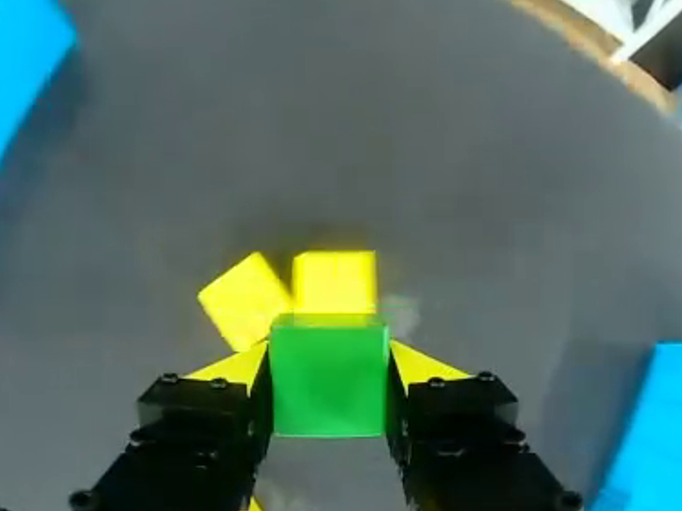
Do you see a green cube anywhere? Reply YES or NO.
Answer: YES
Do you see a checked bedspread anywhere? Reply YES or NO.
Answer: NO
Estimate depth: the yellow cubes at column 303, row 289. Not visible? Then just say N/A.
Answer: 0.147 m
